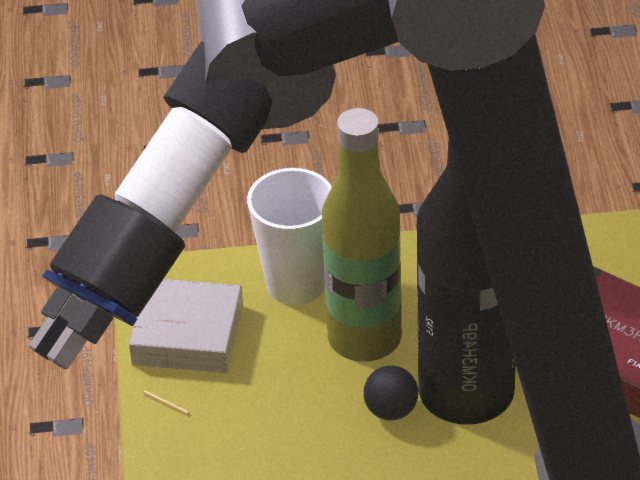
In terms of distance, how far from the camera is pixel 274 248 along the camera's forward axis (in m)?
1.955

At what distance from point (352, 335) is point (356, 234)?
0.112m

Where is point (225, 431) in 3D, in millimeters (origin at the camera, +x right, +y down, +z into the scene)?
(-74, 149, 1913)

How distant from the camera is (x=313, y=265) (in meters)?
1.974

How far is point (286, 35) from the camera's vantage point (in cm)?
148.1

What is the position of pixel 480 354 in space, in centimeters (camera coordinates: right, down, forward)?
(12.1, 8.6, 185.4)

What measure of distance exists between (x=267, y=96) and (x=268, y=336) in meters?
0.465

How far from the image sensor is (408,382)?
74.52 inches

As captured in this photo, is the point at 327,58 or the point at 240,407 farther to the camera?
the point at 240,407

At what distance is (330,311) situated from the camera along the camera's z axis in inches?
76.43

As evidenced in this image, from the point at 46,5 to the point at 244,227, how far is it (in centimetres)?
53.4

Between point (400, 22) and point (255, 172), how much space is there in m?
1.855

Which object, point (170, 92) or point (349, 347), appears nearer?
point (170, 92)

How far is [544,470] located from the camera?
66.84 inches

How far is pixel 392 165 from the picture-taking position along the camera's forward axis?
3.167 m

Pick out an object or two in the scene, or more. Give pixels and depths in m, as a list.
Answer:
- box (188, 326): 1.959 m
- cup (290, 232): 1.934 m

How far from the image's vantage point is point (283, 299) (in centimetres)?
200.4

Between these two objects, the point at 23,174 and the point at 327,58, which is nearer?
the point at 327,58
